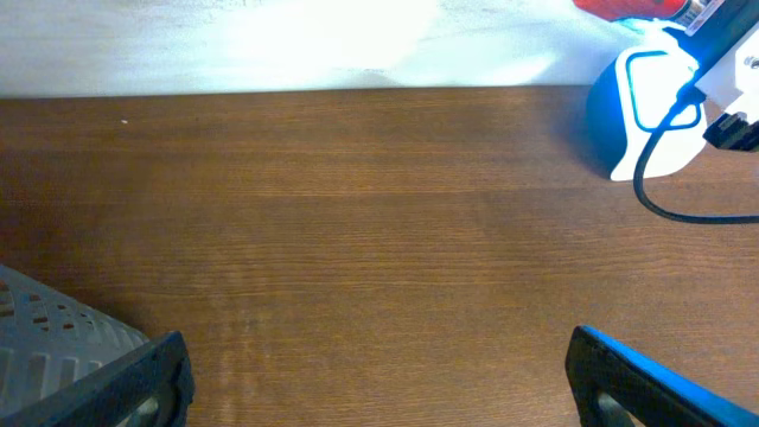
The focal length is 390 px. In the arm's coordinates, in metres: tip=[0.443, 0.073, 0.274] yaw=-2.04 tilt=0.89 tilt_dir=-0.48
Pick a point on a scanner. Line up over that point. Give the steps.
Scanner: pixel (645, 113)
Spot straight below the gripper: (376, 382)
Gap right in the picture ≈ 0.274 m
Gap up in the picture ≈ 0.252 m
Picture right, in the arm's axes = (cos(yaw), sin(yaw)) = (cos(-2.04), sin(-2.04)) = (-0.452, -0.892)
Picture up, in the arm's axes = (-sin(yaw), cos(yaw)) = (0.892, -0.452)
Move = gap right × picture right + gap up × picture up = 0.274 × (-0.452, -0.892) + 0.252 × (0.892, -0.452) = (0.101, -0.358) m
New position = tip + move = (0.443, 0.073) + (0.101, -0.358) = (0.544, -0.285) m
Distance to move = √(0.101² + (-0.358)²) = 0.372 m
Lined up before the move (within 0.02 m)? 0.372 ≥ 0.02, so no
